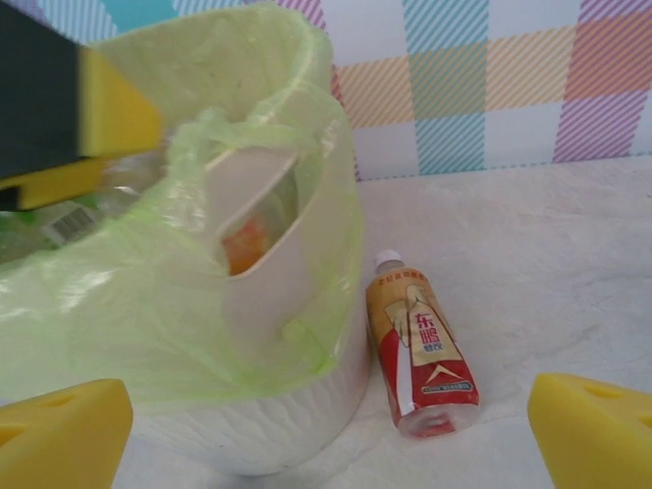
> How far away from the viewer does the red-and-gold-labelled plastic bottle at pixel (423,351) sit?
0.325 meters
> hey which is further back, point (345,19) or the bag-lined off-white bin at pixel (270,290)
point (345,19)
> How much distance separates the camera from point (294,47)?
0.235 meters
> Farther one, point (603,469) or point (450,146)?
point (450,146)
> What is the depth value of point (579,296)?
0.388 meters
